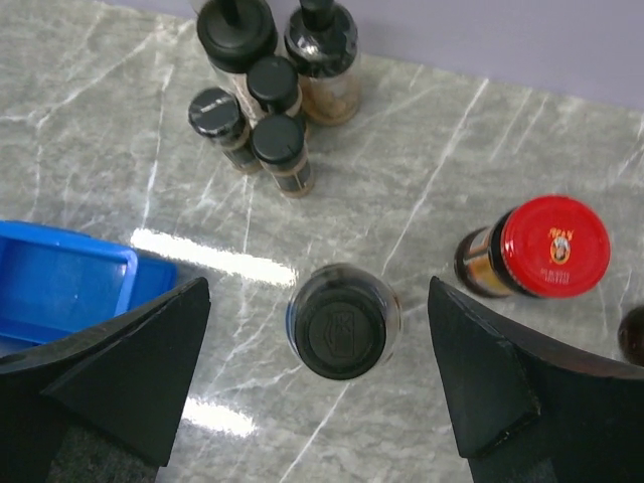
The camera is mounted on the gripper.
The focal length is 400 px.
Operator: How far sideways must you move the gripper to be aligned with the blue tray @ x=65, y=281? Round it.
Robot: 26 cm left
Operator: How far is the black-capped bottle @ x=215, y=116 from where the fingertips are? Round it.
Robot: Roughly 21 cm
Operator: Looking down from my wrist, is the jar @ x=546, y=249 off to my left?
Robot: No
